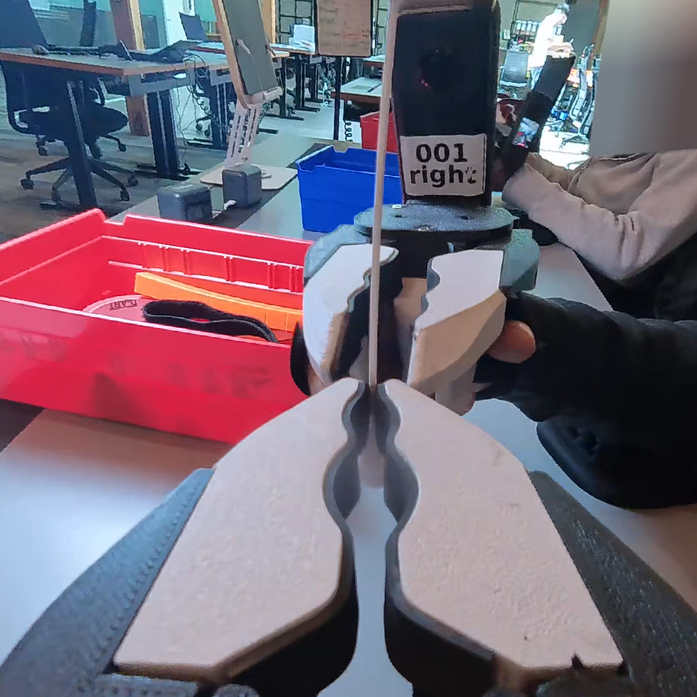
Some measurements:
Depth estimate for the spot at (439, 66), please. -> approx. 0.231 m
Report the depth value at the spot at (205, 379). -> approx. 0.376 m
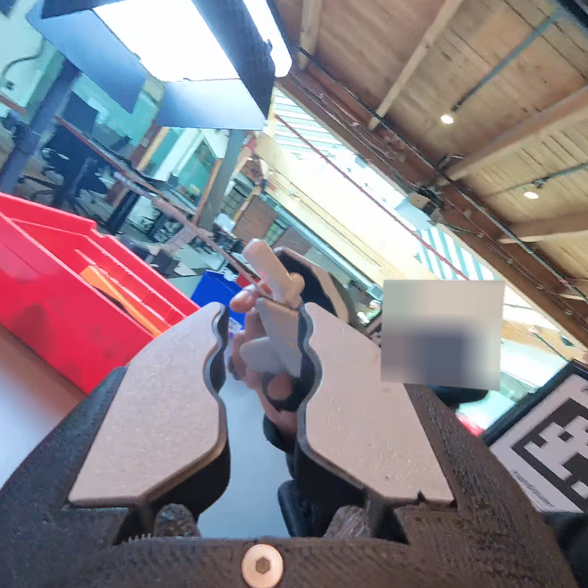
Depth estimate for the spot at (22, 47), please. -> approx. 4.696 m
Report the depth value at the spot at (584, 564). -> approx. 0.328 m
